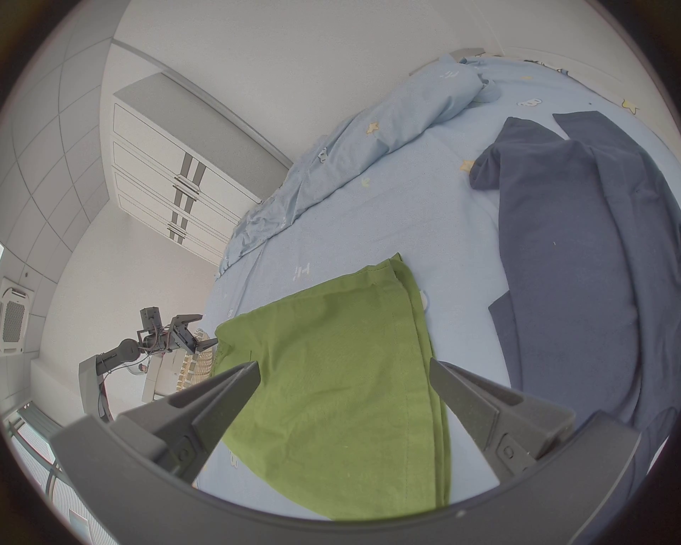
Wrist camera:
**Question:** Give the depth of the spot at pixel x=288, y=213 relative to the camera. (Unit: mm)
**Answer:** 542 mm

**Question:** Distance, the spot at pixel x=288, y=213 to the spot at pixel x=342, y=107, in mm?
**Answer:** 1085 mm

**Question:** How far does the camera sit from the spot at pixel x=269, y=153, in mm?
**Answer:** 1347 mm

**Question:** Give the depth of the spot at pixel x=281, y=109 relative to the camera. (Unit: mm)
**Answer:** 1039 mm

**Question:** How far is the spot at pixel x=281, y=109 away from the spot at pixel x=197, y=165, in mm?
**Answer:** 721 mm

**Question:** Need depth of the spot at pixel x=208, y=269 from the camera. (Unit: mm)
**Answer:** 2291 mm

**Question:** In this picture, how far from the camera is the spot at pixel x=197, y=165, in mm?
**Answer:** 950 mm

**Question:** Measure how far the spot at pixel x=208, y=269 and the spot at pixel x=430, y=346 are from each other. (Unit: mm)
**Answer:** 2908 mm

